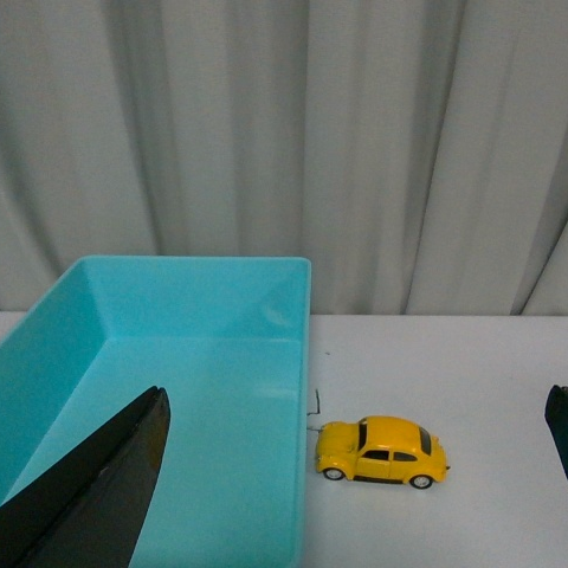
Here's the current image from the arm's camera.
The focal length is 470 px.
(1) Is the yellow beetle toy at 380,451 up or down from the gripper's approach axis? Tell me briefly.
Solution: It's down in the gripper's frame.
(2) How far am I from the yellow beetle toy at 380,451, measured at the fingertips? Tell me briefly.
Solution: 29 cm, roughly.
